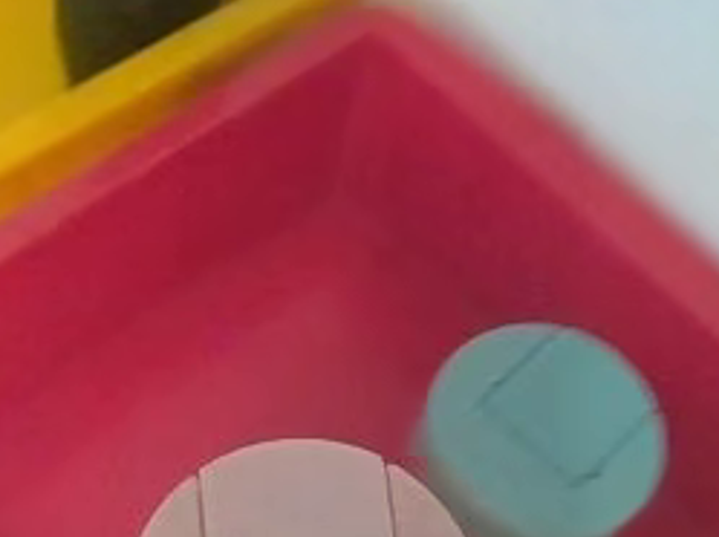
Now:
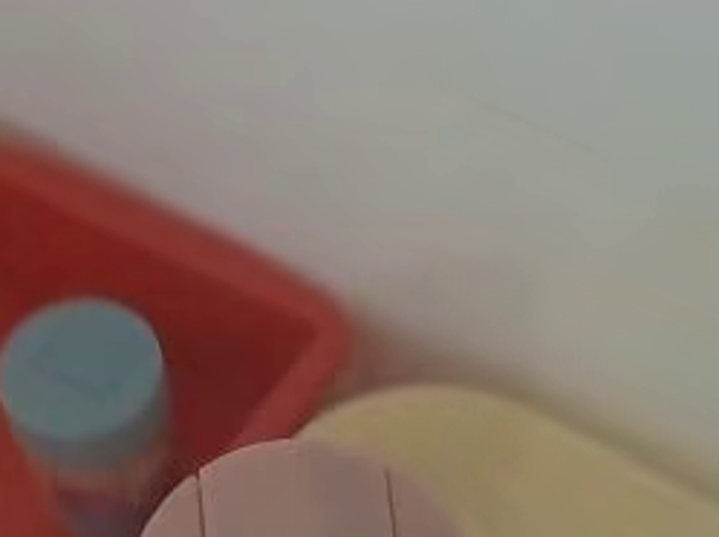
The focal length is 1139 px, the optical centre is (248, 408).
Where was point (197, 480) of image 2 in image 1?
moved
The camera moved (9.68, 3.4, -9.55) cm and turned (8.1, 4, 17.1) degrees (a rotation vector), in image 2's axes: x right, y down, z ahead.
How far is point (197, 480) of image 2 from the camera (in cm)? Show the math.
Same point in image 1: it moved, so can't triangulate
Estimated depth: about 16.4 cm
